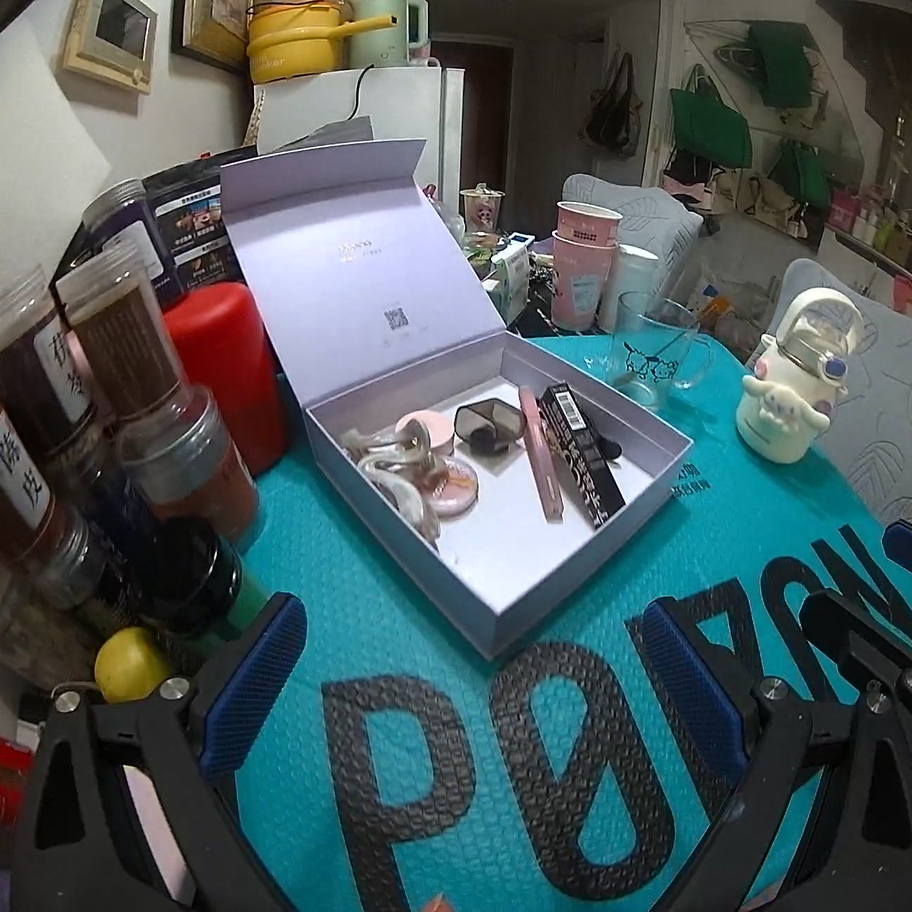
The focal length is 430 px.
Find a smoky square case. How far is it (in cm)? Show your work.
Position in the image: (492, 424)
Endpoints: (456, 436), (524, 419)
Size in the image = sqrt((524 - 456)^2 + (436 - 419)^2) = 70 px
Physical size ≈ 6.0 cm
Distance = focal length * physical size / size in the image = 430 * 6.0 / 70 = 36.9 cm
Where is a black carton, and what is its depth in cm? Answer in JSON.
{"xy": [580, 457], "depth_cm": 31.2}
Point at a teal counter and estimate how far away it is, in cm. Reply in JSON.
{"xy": [717, 532], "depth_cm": 32.0}
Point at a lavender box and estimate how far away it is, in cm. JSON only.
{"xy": [396, 548], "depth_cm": 28.3}
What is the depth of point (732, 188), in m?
1.54
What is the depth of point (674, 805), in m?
0.17
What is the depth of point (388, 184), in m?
0.39
